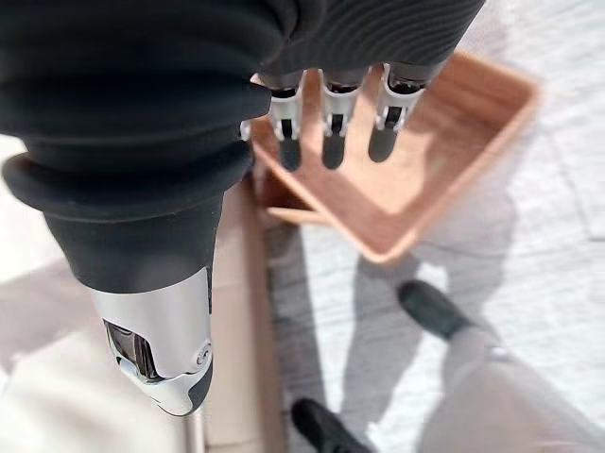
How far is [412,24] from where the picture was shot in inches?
3.60

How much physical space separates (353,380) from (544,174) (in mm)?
545

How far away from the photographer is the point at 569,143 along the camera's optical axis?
0.562 metres

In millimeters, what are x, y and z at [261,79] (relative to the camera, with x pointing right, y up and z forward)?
(-11, 63, 117)

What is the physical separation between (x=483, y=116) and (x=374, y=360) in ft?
1.553

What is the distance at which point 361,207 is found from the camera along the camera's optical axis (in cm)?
53.3

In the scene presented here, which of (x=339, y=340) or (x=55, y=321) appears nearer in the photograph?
(x=55, y=321)

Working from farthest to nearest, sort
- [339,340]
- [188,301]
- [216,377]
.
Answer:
1. [339,340]
2. [216,377]
3. [188,301]

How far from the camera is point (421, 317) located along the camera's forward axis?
573 millimetres

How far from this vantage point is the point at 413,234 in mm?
390

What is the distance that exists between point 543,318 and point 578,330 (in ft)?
0.175

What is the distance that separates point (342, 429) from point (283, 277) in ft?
1.075

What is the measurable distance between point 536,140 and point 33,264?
845 millimetres

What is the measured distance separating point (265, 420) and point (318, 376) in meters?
0.220

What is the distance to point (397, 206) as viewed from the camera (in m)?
0.516

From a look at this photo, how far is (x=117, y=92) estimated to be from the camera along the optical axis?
4.2cm

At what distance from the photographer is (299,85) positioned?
13.0cm

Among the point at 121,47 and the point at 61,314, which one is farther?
the point at 61,314

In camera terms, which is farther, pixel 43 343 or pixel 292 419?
pixel 292 419

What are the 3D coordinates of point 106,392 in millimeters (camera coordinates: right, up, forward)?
(-212, -176, 347)

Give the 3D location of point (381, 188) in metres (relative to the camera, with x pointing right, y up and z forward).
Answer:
(0.166, 0.094, 0.535)

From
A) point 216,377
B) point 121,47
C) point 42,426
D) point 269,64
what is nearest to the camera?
point 121,47

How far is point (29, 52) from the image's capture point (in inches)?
1.47
